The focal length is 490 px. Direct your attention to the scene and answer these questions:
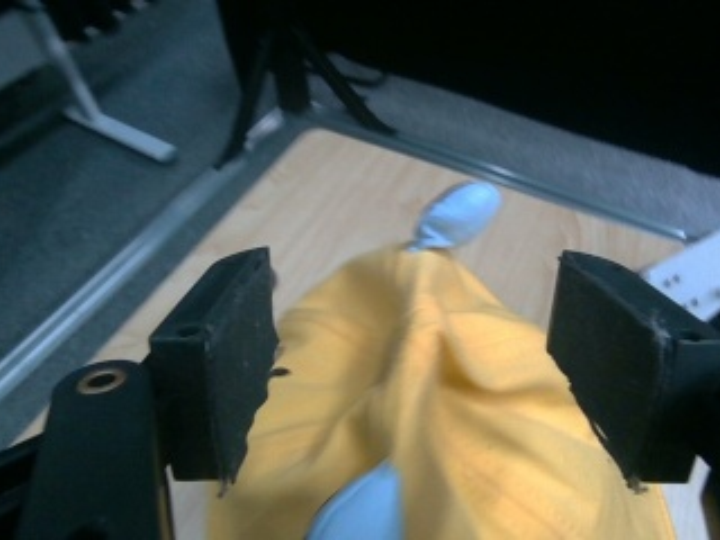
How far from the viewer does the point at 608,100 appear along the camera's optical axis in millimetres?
1225

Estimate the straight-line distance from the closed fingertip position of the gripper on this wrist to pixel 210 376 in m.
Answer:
0.05

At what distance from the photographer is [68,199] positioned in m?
1.49

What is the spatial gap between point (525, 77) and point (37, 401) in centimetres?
142.4

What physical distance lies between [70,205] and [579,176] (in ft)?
5.04

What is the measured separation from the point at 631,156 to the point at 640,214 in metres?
0.25

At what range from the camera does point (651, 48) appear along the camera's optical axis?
3.578 feet

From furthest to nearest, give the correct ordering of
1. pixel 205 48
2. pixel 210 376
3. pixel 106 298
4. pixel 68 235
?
1. pixel 205 48
2. pixel 68 235
3. pixel 106 298
4. pixel 210 376

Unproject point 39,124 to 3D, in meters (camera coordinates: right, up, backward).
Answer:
(-1.114, 0.505, -1.708)

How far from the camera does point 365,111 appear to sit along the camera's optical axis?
5.140ft

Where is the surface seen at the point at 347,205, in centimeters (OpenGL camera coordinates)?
(-1.4, 7.5, -57.2)

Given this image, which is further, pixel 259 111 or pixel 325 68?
pixel 259 111

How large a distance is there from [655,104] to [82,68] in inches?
78.80

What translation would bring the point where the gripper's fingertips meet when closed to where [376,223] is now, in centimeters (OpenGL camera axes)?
(0.8, 6.0, -44.0)

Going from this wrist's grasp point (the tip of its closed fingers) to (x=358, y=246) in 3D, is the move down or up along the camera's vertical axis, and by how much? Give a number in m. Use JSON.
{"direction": "up", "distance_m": 0.033}

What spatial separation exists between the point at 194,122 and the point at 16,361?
925 millimetres

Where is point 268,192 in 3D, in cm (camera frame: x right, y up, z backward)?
(-10.9, 9.3, -59.2)

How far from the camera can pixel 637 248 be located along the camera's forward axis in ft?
1.69

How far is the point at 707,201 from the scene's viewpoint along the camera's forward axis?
4.551 ft

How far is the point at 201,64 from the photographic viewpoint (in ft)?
6.28

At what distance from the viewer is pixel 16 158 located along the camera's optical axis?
1.61 m

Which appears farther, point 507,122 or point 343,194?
point 507,122

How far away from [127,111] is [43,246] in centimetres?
61.9

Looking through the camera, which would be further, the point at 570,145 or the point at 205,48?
the point at 205,48

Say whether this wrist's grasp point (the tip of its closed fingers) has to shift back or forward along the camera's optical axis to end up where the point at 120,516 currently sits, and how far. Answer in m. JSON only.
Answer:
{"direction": "back", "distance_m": 0.065}

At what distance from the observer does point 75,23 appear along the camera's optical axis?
1442mm

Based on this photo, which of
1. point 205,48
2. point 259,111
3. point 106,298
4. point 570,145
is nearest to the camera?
point 106,298
